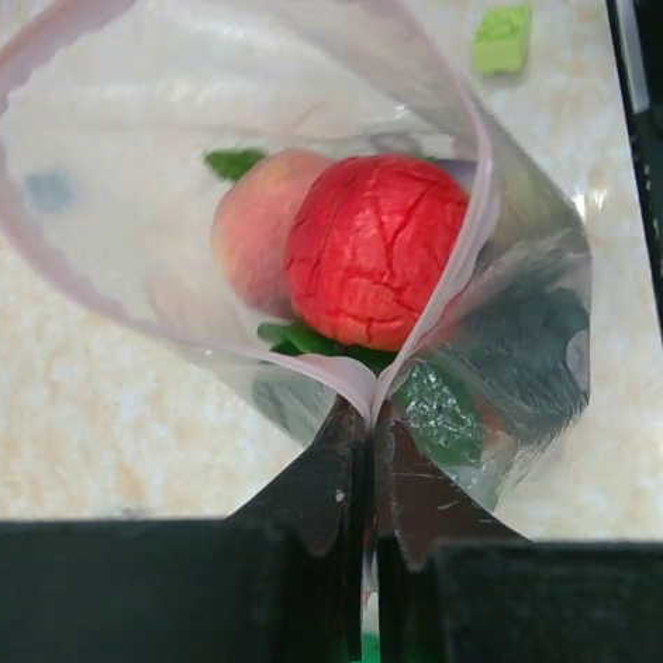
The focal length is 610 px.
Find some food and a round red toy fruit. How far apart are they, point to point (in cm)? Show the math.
Food: pixel (252, 200), depth ~ 23.5 cm
Round red toy fruit: pixel (377, 224), depth ~ 18.2 cm
Gap in the image plane ~ 5.1 cm
Depth gap = 23.5 - 18.2 = 5.3 cm
Straight-line distance = sqrt(gap in the image plane**2 + depth gap**2) = sqrt(5.1**2 + 5.3**2) = 7.4 cm
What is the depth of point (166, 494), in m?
0.532
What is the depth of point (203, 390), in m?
0.522
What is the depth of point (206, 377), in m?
0.522
